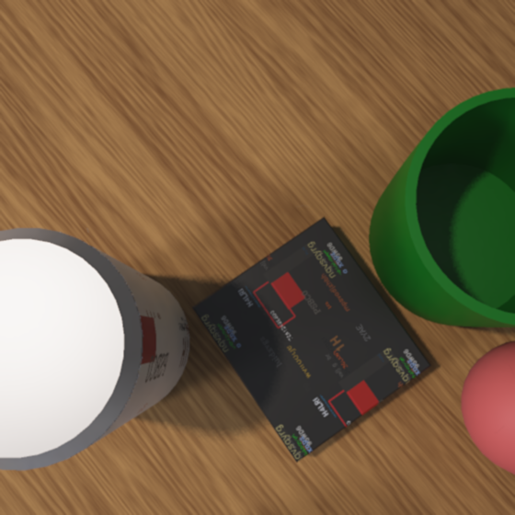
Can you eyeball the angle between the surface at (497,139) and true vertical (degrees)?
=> 1
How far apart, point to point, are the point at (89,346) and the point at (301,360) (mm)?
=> 118
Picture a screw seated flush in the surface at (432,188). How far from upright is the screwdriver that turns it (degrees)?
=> 0
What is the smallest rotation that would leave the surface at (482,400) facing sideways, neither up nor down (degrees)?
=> 26
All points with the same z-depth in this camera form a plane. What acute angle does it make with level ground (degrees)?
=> 8
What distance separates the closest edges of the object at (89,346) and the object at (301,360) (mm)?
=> 6
